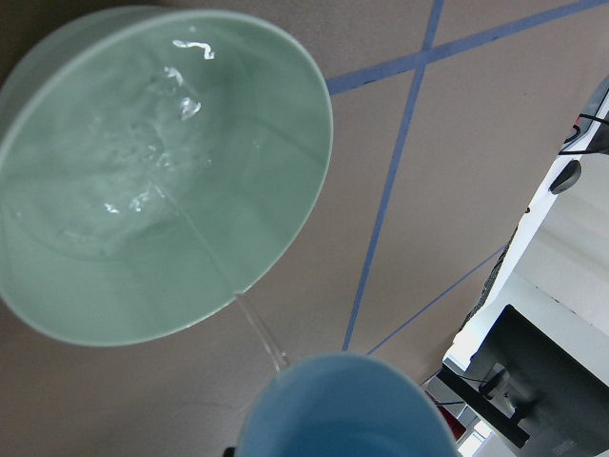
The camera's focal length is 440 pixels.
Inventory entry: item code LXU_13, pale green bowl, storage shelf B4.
farther from camera: the pale blue plastic cup at (x=343, y=405) than the spot at (x=32, y=69)?
=> yes
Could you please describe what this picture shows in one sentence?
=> A thin stream of liquid runs between a blue cup and a pale green bowl, above a brownish surface marked with blue lines, with a black monitor-like object on a white surface at the right.
How far away does the spot at (x=330, y=250) sit from the point where this was shot in centimeters?
=> 32.8
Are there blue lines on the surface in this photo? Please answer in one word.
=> Yes
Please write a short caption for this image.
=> A stream of liquid between a blue cup and a pale green bowl.
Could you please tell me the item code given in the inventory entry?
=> The item code is LXU_13.
what's the real distance the spot at (x=330, y=250) to the pale blue plastic cup at (x=343, y=405)
[centimeters]
=> 17.0
